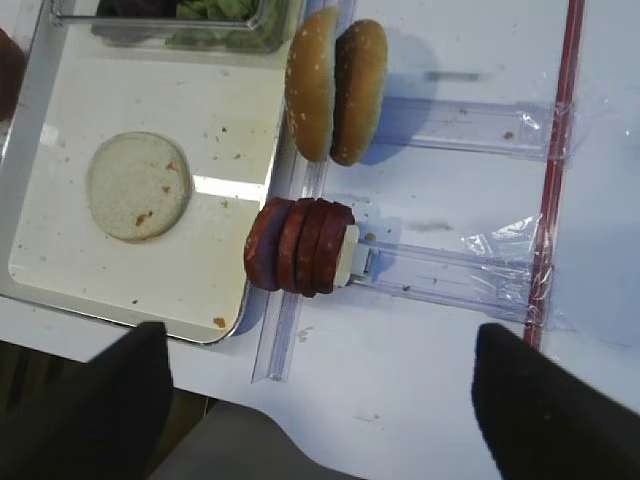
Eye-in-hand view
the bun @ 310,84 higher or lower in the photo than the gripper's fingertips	higher
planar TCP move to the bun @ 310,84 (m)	left: 0.006 / up: 0.047
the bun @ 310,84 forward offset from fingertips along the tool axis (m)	0.185
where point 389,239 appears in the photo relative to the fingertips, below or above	above
